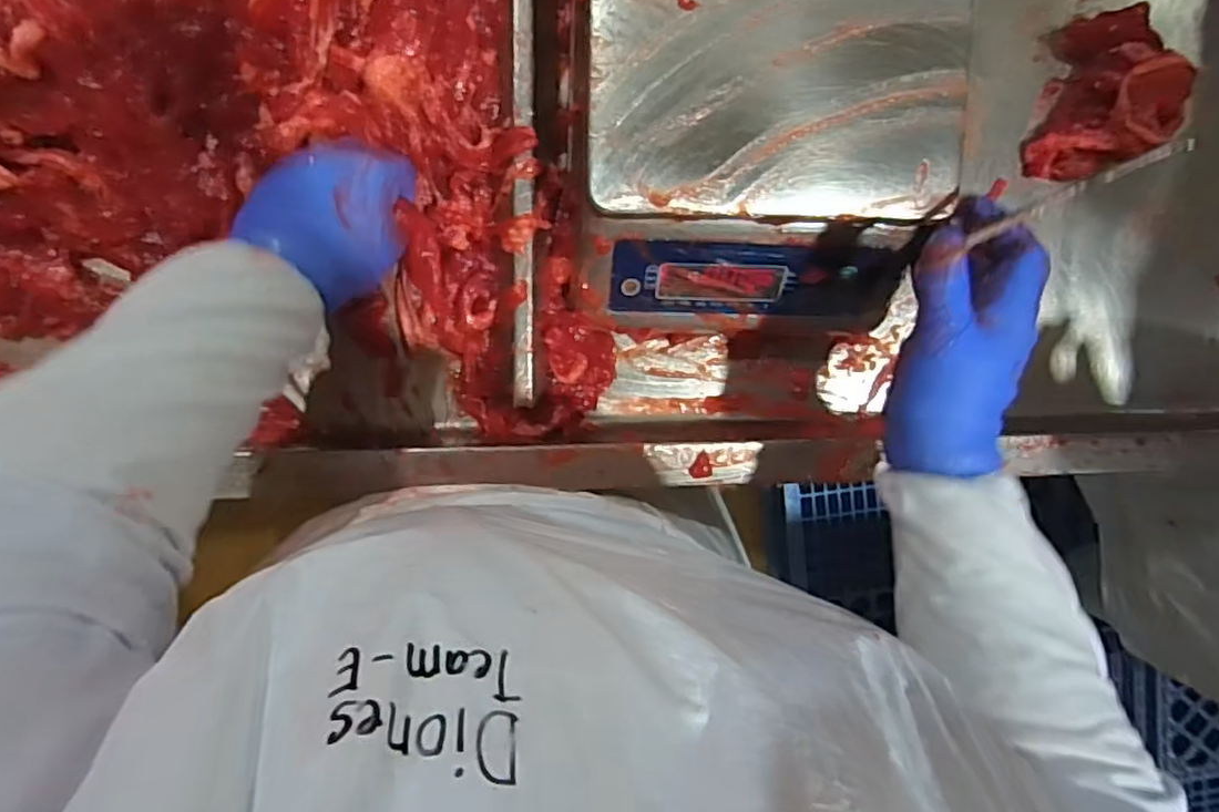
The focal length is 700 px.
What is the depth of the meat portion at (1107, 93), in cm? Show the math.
Opposite edges: (1102, 12), (1102, 172)
True span ≈ 11.9 cm
Span in the image = 172 − 12 = 160 px
Distance = focal length × true span / span in the image = 700 × 11.9 / 160 = 52.1 cm
